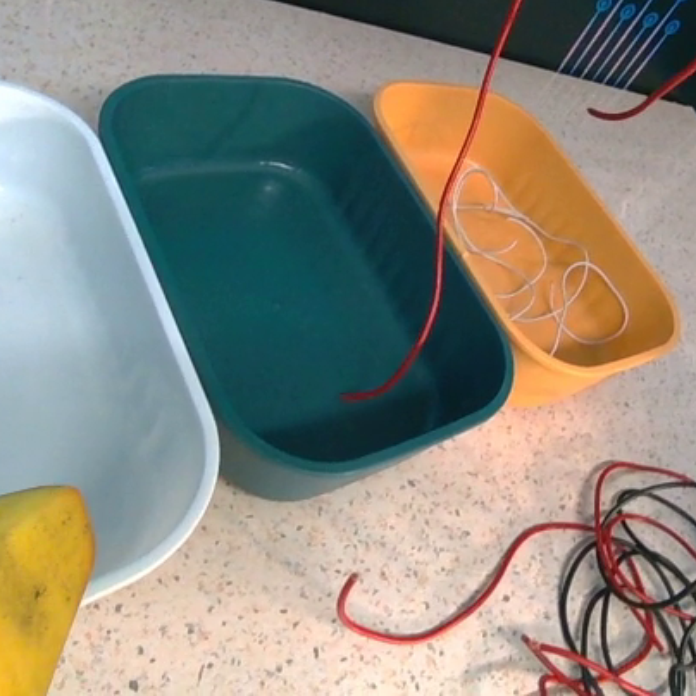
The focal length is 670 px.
Along the camera's depth axis, the white tray located at column 26, row 360 relative to the orange plastic tray located at column 421, row 118 is closer.
In this photo, the way the dark teal plastic tray located at column 286, row 231 must go, left or right, to reach the white tray located at column 26, row 360 is left.
Horizontal move in the image needed to bring the white tray located at column 26, row 360 to the orange plastic tray located at column 421, row 118: right.
Sliding the orange plastic tray located at column 421, row 118 over to the white tray located at column 26, row 360 would move it in the image in this vertical direction: down.
Sliding the orange plastic tray located at column 421, row 118 over to the dark teal plastic tray located at column 286, row 231 would move it in the image in this vertical direction: down.
